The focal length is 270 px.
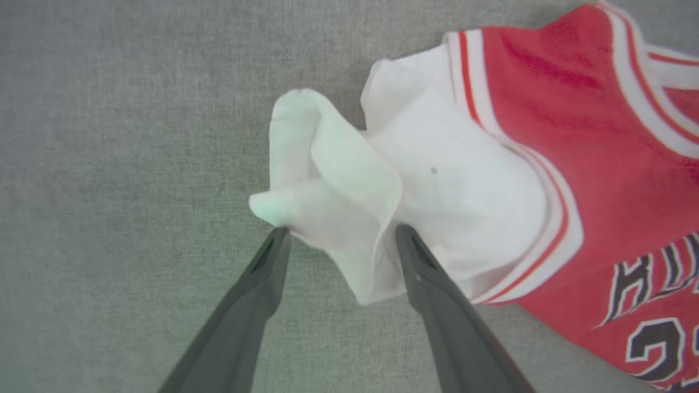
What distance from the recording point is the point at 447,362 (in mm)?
61

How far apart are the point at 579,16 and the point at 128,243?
0.25 metres

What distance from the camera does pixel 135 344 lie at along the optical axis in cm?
14.0

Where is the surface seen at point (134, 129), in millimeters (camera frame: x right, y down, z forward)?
(-105, -30, 131)

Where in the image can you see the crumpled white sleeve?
(338, 179)

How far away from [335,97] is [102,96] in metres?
0.12

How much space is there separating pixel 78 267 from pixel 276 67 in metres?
0.14

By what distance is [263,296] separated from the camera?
0.243 ft

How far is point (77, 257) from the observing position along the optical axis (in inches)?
5.21

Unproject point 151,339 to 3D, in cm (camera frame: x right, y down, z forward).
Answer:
(-10.5, 8.1, 14.0)

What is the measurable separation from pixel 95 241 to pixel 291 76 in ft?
0.43

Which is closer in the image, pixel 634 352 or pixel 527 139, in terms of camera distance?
pixel 527 139

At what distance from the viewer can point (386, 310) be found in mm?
145

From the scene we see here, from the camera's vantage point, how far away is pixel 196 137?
13.2cm

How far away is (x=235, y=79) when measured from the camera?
0.432 feet

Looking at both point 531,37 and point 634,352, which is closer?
point 531,37

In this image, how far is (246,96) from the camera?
132 millimetres
